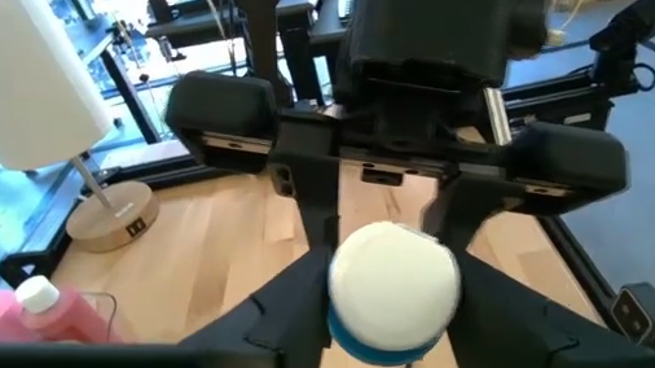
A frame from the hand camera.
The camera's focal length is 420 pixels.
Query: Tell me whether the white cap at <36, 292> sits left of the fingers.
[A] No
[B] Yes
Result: B
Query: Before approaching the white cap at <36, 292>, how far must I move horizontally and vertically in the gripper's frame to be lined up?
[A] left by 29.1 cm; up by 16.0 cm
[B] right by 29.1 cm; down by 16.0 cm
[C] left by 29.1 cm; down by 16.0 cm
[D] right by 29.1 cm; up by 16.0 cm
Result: C
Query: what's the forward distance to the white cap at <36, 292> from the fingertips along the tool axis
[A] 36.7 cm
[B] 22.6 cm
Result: B
